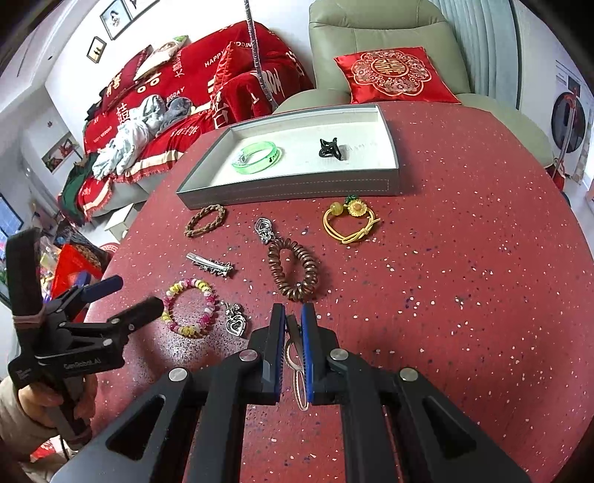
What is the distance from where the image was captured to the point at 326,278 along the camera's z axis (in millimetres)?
195

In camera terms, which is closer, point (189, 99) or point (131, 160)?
point (131, 160)

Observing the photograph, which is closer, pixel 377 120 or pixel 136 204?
pixel 377 120

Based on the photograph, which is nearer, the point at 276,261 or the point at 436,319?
the point at 436,319

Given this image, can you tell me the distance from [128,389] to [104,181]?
1706mm

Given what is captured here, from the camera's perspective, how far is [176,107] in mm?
1155

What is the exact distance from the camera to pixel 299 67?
105.5 centimetres

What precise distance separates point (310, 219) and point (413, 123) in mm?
287

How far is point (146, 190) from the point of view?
48.56 inches

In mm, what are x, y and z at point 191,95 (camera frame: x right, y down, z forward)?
(-682, -1093, 1188)

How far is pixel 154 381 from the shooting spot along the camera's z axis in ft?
0.57

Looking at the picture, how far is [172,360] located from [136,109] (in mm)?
1943

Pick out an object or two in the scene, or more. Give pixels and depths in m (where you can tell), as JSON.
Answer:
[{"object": "thin metal hair clip", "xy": [297, 357]}, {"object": "green bangle", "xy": [257, 157]}, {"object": "red blanket", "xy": [189, 79], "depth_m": 1.123}, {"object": "yellow flower tie", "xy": [351, 219]}, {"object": "grey tray", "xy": [297, 188], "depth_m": 0.248}, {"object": "red cushion", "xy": [394, 74], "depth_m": 0.561}]

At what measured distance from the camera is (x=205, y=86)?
1141mm

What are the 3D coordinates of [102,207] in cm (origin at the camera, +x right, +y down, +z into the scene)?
(-165.9, -40.8, 147.5)

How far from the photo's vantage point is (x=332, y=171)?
0.22m

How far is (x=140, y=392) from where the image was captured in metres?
0.17

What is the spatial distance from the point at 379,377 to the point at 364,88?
33.56 inches
